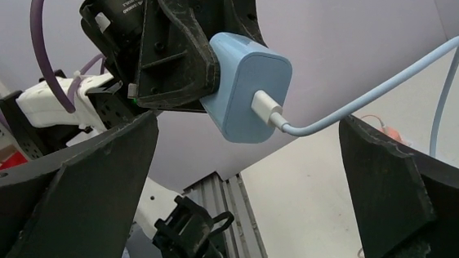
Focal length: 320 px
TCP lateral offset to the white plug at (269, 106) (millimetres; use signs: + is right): +10
